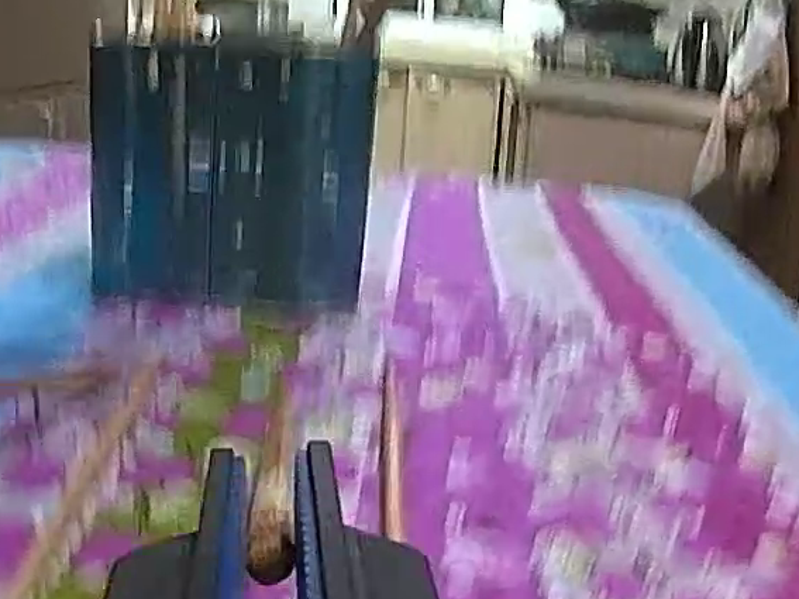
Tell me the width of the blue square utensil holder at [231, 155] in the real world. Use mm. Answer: 140 mm
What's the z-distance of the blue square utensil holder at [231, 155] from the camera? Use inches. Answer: 16.5 in
